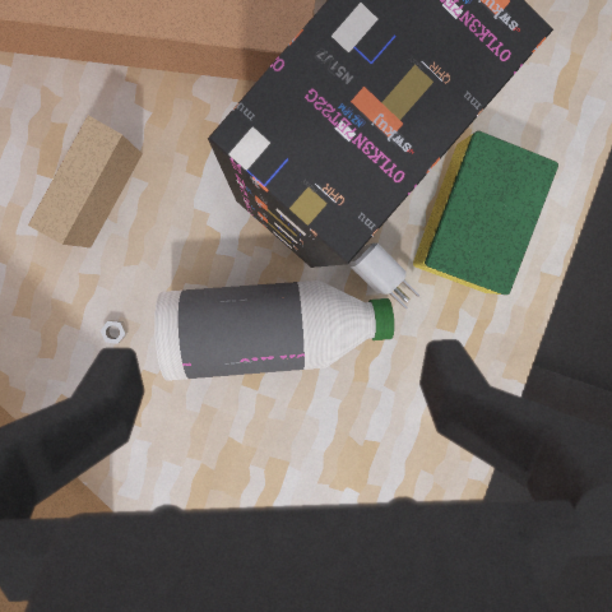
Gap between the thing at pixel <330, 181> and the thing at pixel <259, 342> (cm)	0.9
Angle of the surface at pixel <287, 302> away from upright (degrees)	53
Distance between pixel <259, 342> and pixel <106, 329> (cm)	12.8
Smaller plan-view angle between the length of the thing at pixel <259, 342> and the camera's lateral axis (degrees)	4
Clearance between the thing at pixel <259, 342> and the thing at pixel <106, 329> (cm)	3.4
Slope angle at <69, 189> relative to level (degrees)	0
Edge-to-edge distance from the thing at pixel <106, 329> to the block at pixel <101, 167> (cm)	5.6
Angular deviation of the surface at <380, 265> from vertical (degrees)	89
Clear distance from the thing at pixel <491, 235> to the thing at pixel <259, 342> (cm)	3.6
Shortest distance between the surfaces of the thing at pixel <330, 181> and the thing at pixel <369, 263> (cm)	1.9
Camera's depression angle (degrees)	84
